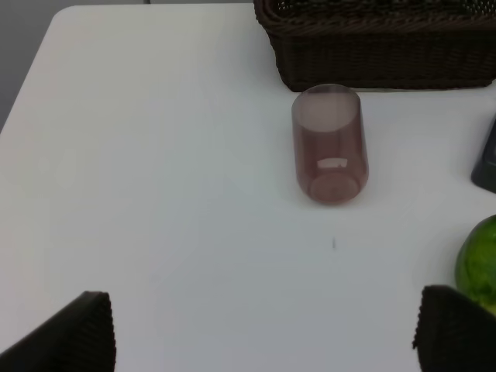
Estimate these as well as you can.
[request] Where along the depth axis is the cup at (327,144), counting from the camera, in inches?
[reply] about 15.6 inches
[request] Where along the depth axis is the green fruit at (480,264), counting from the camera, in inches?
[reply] about 13.1 inches
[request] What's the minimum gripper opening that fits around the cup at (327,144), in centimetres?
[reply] about 6.1 centimetres
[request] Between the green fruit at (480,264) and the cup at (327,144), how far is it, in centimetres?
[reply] about 14.7 centimetres
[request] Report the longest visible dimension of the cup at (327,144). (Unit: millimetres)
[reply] about 112 millimetres
